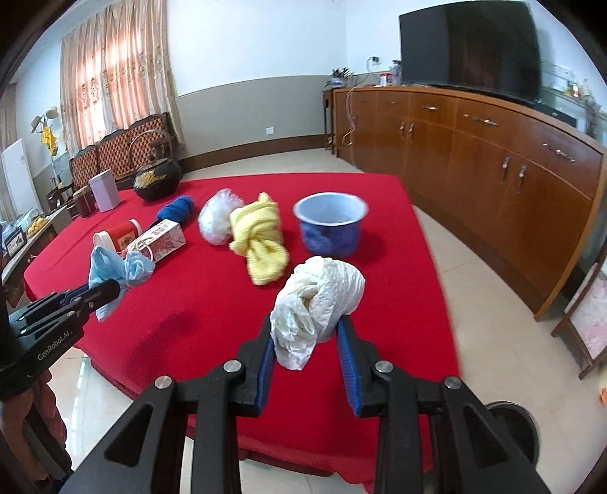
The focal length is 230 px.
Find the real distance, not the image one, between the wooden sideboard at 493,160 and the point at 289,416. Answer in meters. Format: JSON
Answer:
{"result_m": 1.147}
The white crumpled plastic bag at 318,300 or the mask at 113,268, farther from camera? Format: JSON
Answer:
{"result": "mask"}
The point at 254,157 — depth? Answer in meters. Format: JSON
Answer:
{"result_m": 2.582}
